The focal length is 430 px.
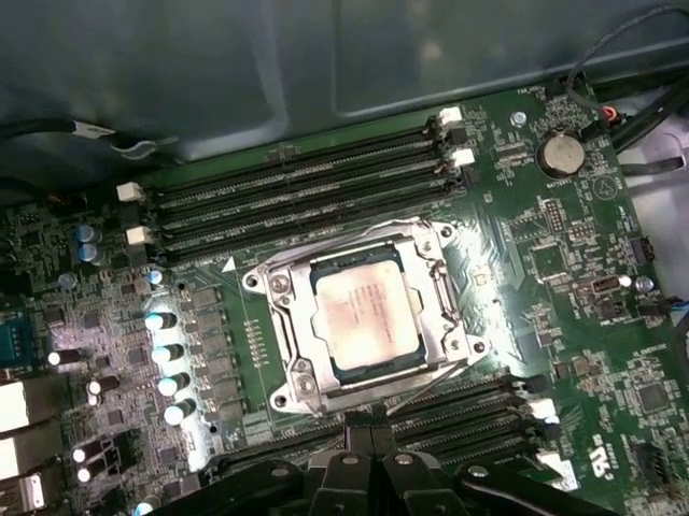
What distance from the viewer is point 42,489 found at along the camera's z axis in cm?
17.1

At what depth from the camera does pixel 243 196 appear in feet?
0.65

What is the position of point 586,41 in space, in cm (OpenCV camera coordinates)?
(11.0, -10.0, 19.1)

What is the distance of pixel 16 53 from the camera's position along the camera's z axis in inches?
4.65

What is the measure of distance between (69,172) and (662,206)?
11.58 inches

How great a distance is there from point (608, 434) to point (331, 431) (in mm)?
129

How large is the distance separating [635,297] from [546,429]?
0.08 metres

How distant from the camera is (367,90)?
186 millimetres

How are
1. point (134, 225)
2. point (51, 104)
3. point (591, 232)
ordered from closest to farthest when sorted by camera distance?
1. point (51, 104)
2. point (134, 225)
3. point (591, 232)

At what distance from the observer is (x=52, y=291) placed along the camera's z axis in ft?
0.64

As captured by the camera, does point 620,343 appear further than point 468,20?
Yes

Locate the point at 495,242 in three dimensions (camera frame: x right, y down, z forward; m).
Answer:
(0.074, -0.010, 0.206)

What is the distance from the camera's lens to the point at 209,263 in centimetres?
19.9

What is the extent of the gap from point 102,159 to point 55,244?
0.05m

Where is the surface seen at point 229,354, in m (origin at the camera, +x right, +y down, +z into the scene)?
(-0.050, 0.041, 0.192)

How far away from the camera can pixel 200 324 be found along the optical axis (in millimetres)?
189

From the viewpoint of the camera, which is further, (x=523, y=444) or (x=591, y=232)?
(x=591, y=232)

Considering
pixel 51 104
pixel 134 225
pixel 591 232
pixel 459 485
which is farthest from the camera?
pixel 591 232

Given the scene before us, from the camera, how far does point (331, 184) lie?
0.673ft

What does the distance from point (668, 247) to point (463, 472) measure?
0.20 m

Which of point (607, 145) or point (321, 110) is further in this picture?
point (607, 145)

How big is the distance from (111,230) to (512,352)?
196 mm

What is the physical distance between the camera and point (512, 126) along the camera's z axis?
213 millimetres
